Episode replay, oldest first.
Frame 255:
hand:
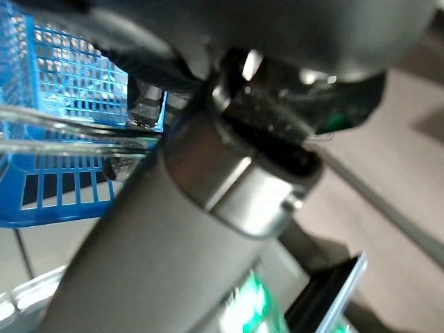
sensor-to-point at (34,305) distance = 36.4 centimetres
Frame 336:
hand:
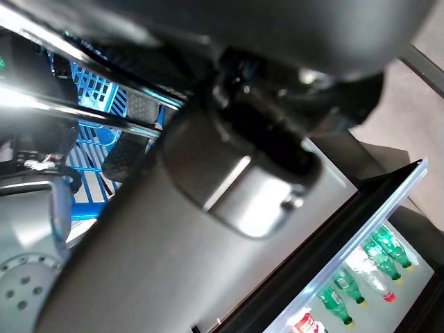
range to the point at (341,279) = 63.1 centimetres
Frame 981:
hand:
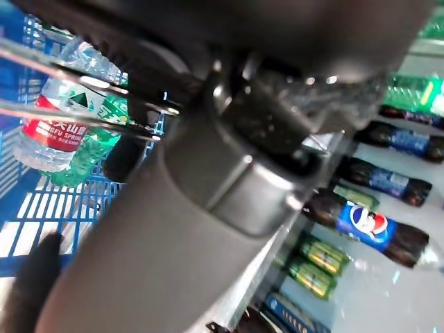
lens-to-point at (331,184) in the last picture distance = 50.4 centimetres
